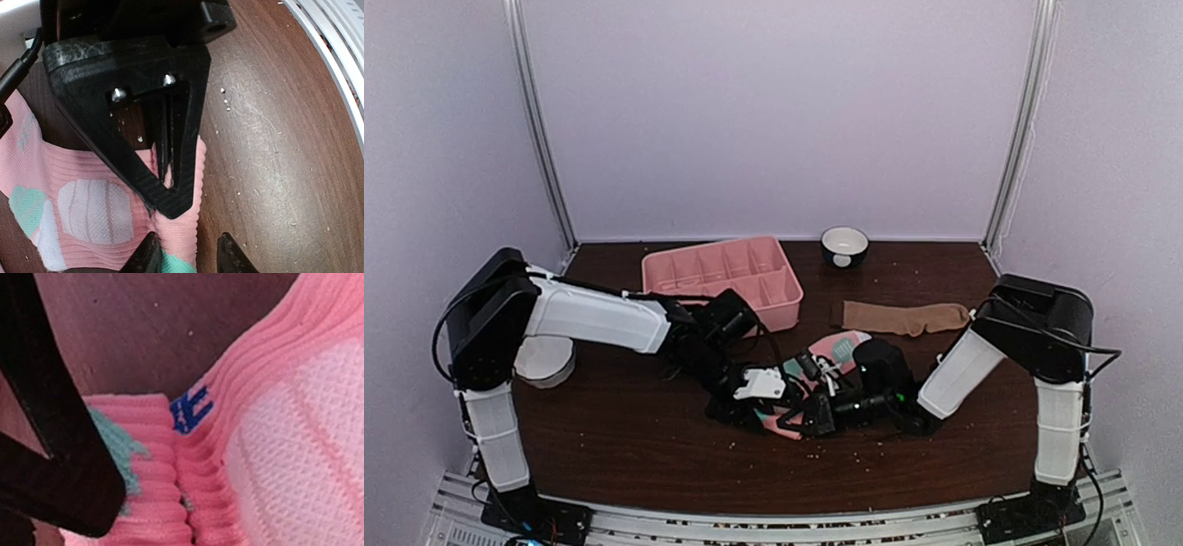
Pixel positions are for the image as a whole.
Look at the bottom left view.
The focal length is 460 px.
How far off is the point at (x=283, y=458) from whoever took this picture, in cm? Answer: Depth: 8.5cm.
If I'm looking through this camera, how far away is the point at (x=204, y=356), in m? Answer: It's roughly 0.126m from the lens.
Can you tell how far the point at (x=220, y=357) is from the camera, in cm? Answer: Depth: 11.0cm.
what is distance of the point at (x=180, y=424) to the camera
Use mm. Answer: Roughly 112mm.
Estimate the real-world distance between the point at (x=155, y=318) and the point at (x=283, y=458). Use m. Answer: roughly 0.077m
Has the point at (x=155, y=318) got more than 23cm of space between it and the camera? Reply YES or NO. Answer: NO
